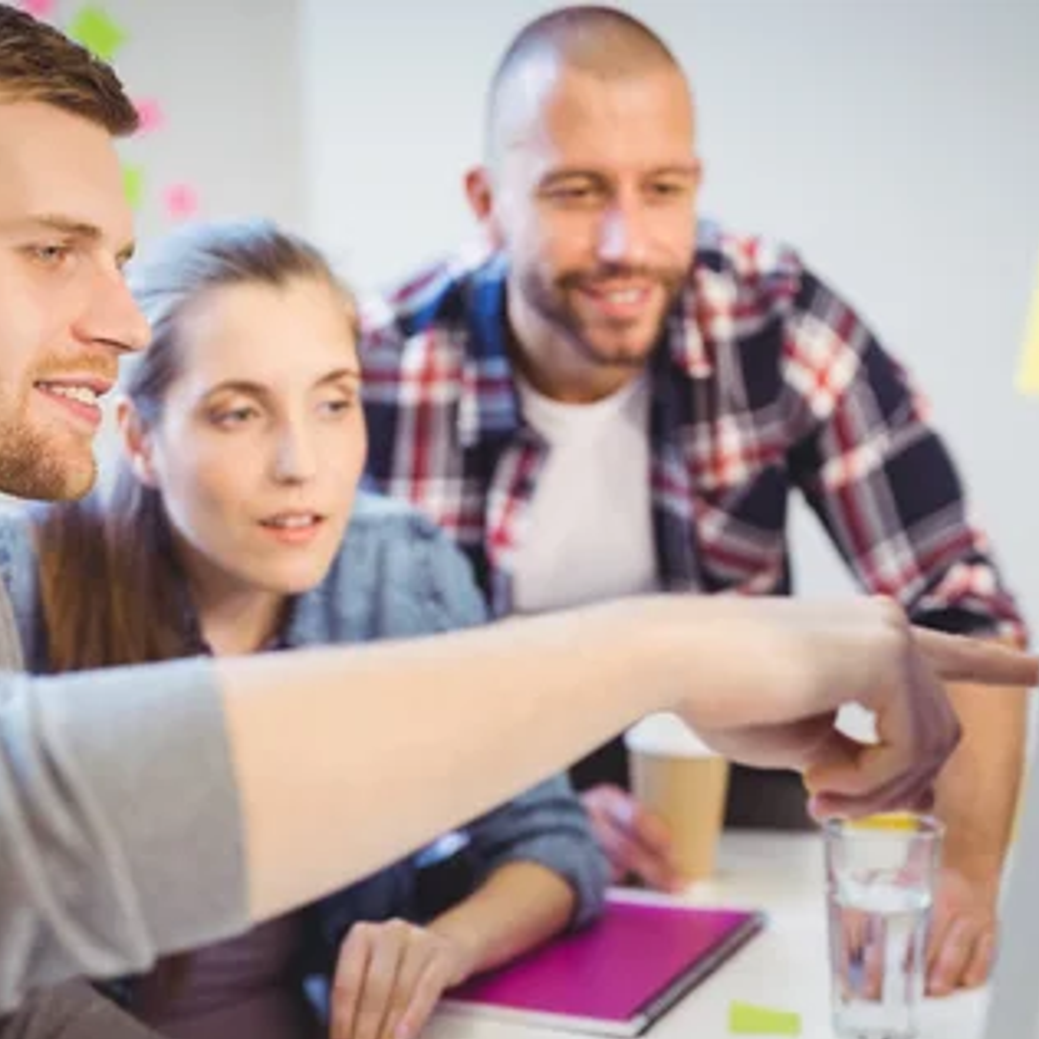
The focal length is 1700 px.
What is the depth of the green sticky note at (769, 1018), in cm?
117.3
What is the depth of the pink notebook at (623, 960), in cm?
127.1
